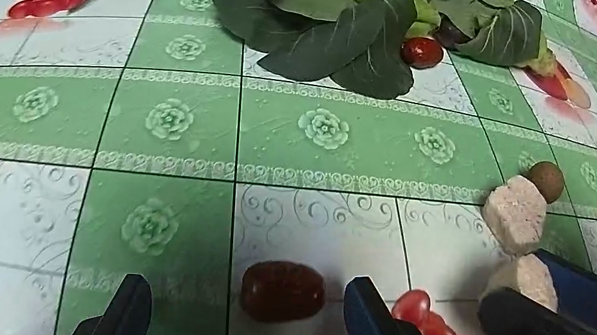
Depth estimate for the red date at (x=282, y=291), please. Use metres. Around 0.117 m.
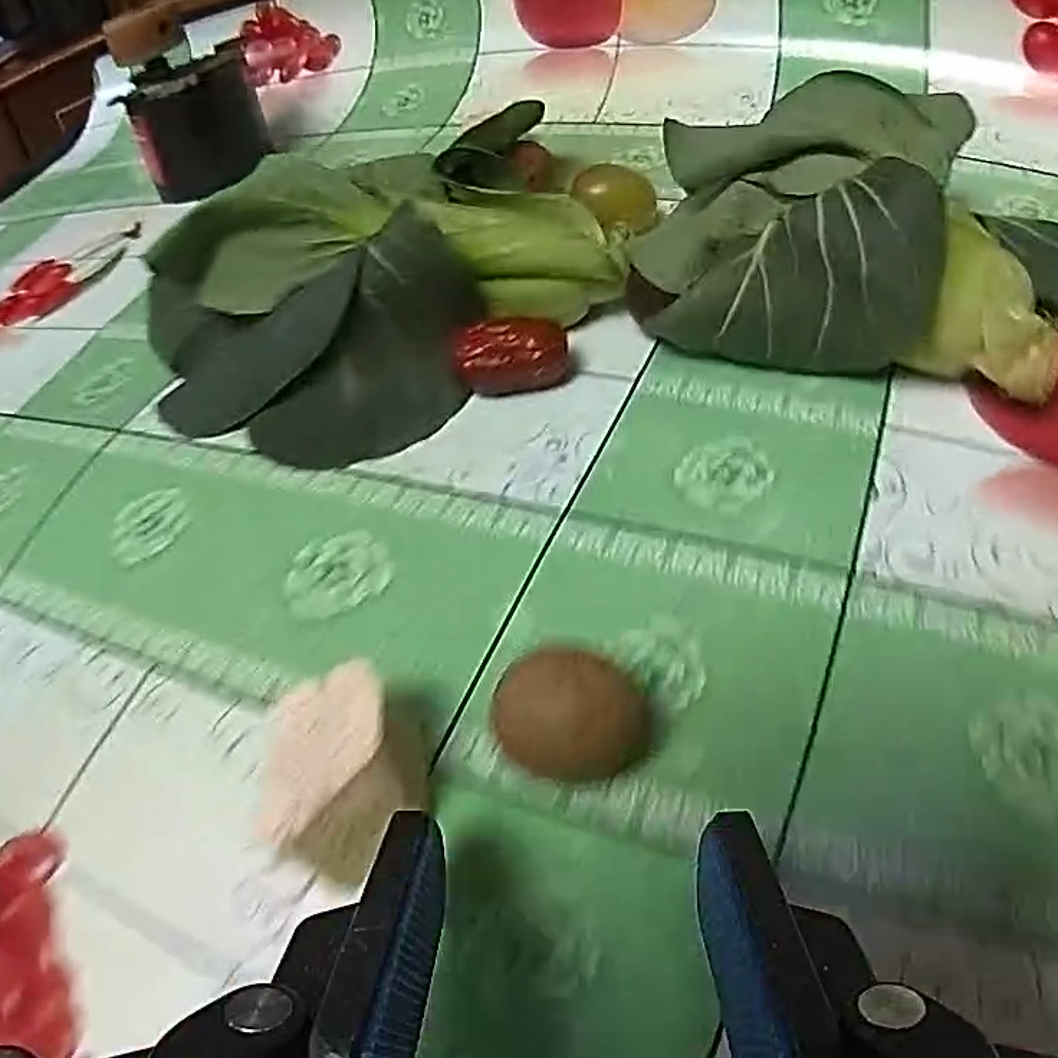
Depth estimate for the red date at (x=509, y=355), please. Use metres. Around 0.200 m.
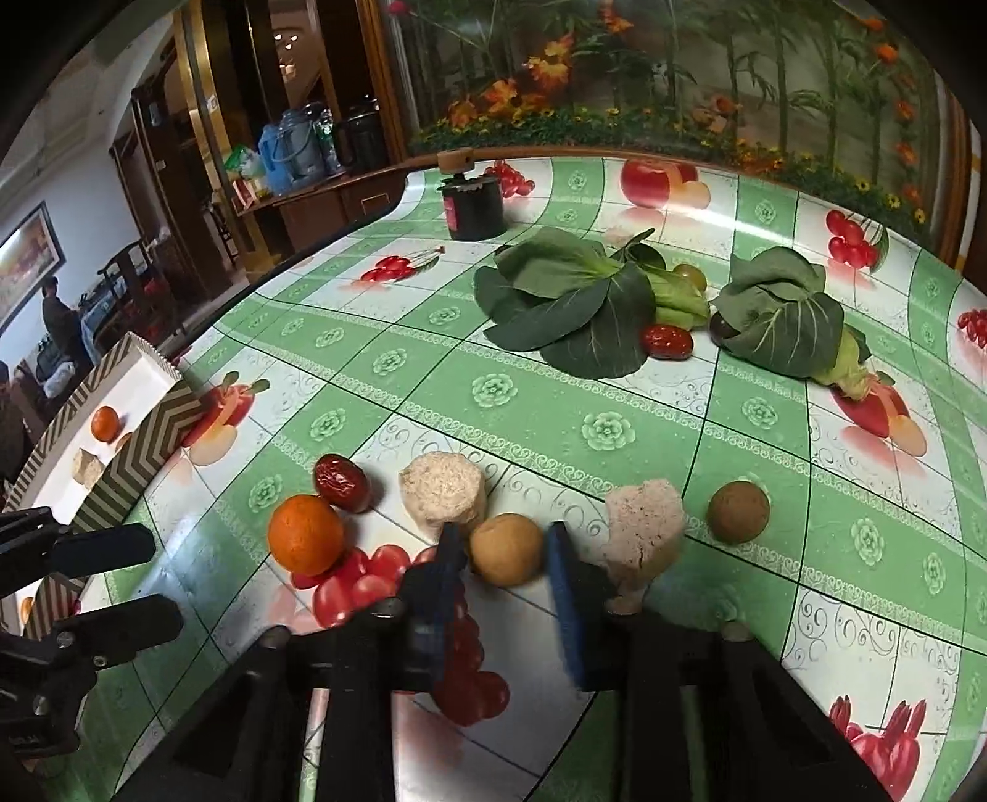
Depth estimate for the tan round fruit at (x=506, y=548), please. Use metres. Around 0.110 m.
